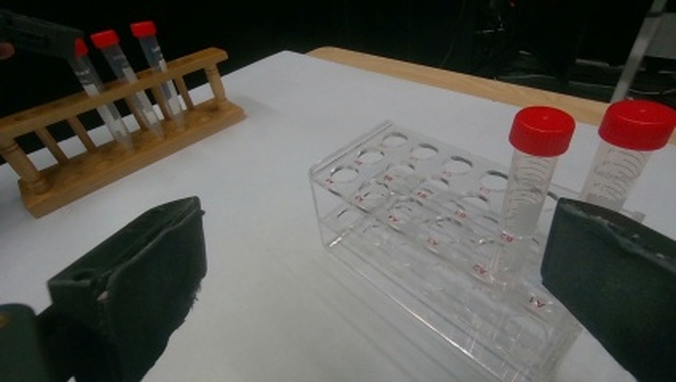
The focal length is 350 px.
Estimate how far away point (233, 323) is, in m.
0.222
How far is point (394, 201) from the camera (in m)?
0.190
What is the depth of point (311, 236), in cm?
27.3
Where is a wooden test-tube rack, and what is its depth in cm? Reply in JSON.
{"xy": [53, 187], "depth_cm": 34.4}
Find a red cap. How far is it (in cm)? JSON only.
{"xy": [542, 126], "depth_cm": 12.6}
